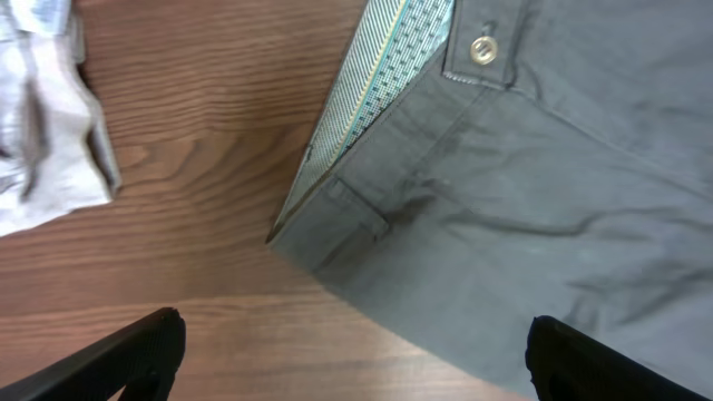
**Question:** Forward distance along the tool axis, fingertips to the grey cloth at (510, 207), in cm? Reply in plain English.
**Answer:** To be level with the grey cloth at (510, 207), the gripper must still advance 15.1 cm.

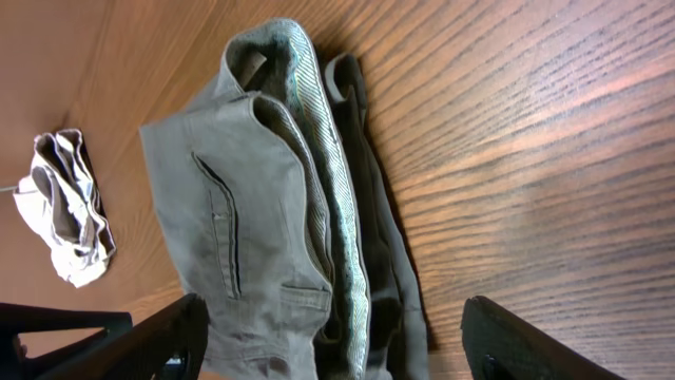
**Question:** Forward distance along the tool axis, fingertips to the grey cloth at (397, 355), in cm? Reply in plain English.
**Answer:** To be level with the grey cloth at (397, 355), the gripper must still advance 9.4 cm.

